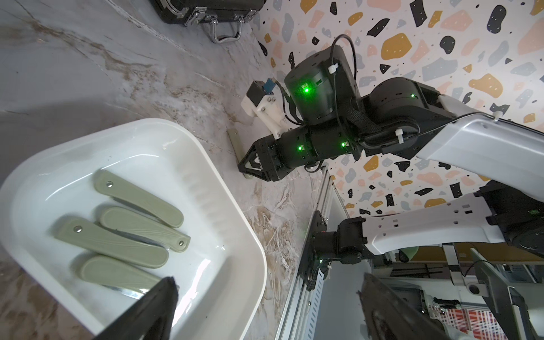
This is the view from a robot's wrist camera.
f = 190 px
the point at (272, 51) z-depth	59.1 cm
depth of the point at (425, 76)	49.2 cm
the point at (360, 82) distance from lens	54.9 cm
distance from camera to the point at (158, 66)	28.3 cm
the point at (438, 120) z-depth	19.9 cm
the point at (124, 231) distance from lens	19.9 cm
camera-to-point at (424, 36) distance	45.3 cm
